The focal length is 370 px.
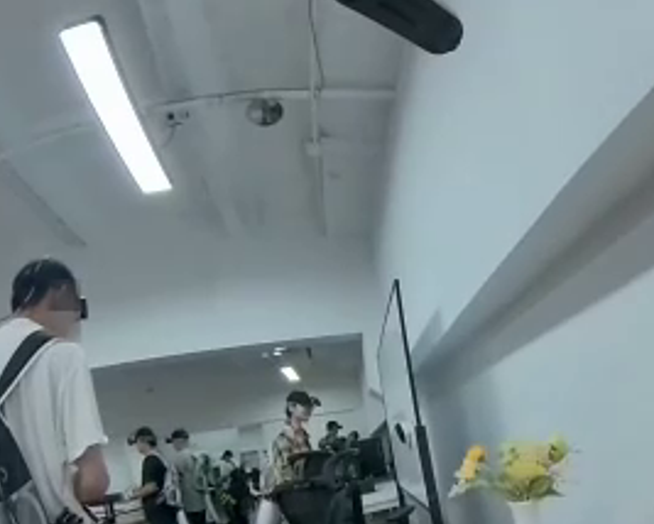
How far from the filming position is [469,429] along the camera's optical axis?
1.541 meters

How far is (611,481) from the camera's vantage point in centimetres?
55.8

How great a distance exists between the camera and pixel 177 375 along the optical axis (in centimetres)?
520.6

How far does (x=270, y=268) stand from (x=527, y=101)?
3.081m

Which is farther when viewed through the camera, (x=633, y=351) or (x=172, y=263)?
(x=172, y=263)

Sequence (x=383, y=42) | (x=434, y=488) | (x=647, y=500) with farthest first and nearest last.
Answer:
(x=383, y=42)
(x=434, y=488)
(x=647, y=500)

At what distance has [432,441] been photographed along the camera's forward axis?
2.338 metres

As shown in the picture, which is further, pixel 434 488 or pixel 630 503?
pixel 434 488

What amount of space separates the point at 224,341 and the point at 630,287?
324.3cm

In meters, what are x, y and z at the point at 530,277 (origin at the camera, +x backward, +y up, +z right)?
(-0.917, -0.020, 0.539)

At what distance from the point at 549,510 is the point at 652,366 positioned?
67.9 cm

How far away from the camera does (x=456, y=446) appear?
1.758 meters

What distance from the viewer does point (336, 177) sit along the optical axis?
298.8 centimetres

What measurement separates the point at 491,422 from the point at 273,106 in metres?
1.965

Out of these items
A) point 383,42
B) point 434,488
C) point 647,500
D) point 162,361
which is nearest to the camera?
point 647,500

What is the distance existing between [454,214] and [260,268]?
2646 mm

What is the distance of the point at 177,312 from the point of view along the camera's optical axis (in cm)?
352.8

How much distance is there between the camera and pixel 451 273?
1234 mm

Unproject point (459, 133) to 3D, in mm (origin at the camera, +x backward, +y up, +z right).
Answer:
(-1145, 420, 381)

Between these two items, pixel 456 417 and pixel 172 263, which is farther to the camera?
pixel 172 263

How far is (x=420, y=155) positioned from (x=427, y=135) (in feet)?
0.474

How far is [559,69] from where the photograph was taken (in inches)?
23.25

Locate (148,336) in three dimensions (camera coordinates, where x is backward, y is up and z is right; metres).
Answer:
(-3.457, -0.580, -1.625)
